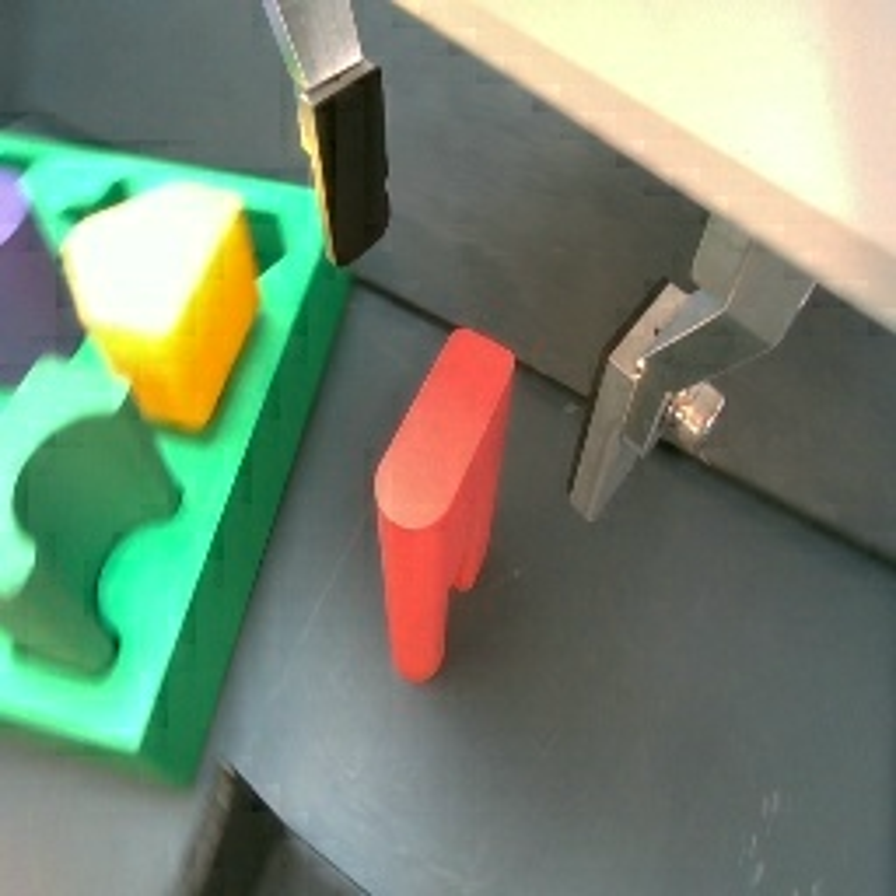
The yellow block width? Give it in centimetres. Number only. 6.6
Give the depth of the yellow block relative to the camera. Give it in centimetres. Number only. 19.9
